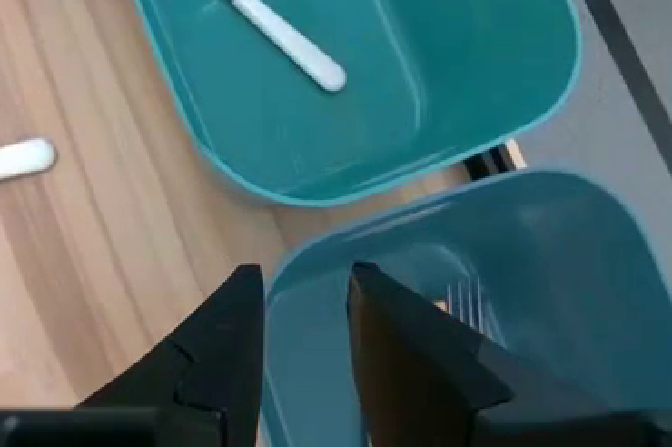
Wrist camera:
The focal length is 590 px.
[INFO] fingertip-to-blue bin at (533, 233) lateral offset: Right: 13.2 centimeters
[INFO] the blue bin at (533, 233) approach depth from the jaw tips: 17.9 centimeters
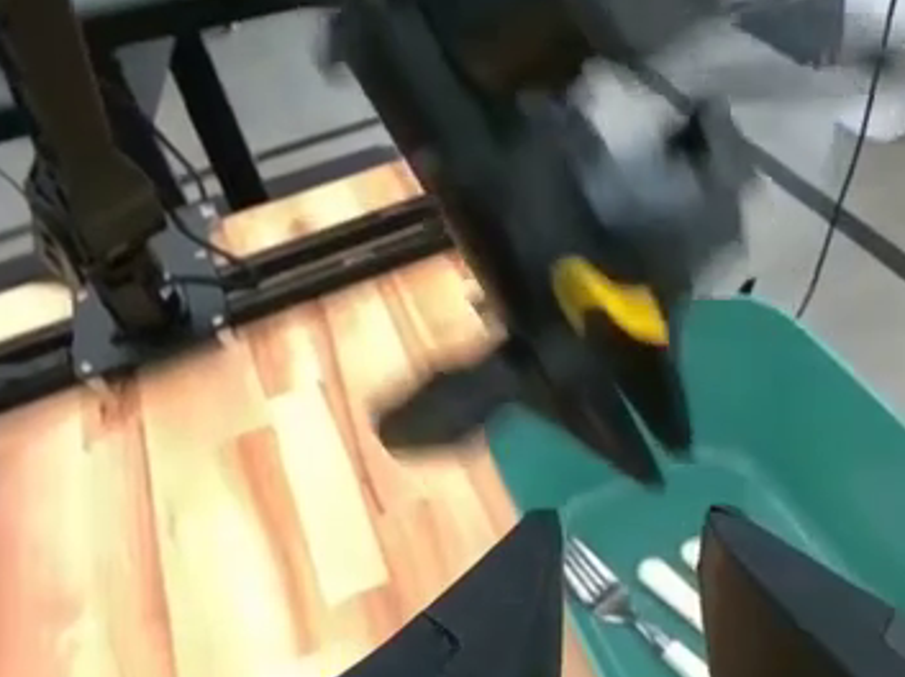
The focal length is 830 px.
[INFO] the fork approach depth from the jaw tips: 32.4 centimeters
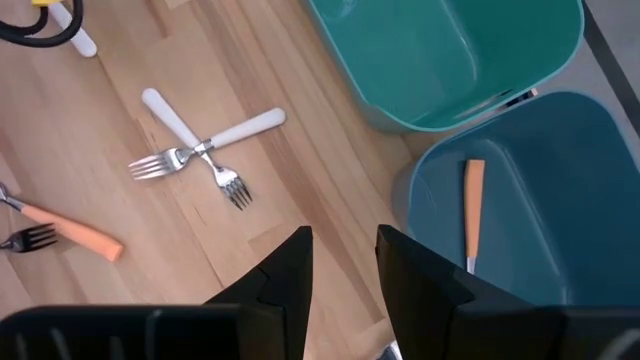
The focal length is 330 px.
[INFO] the black fork approach depth from the jaw tips: 19.9 centimeters
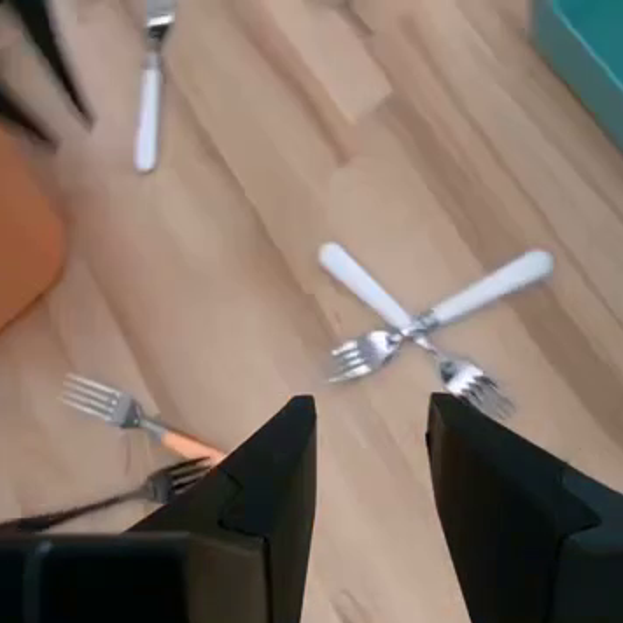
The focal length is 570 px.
[INFO] the handle at (338, 263) approach depth from the jaw tips: 29.1 centimeters
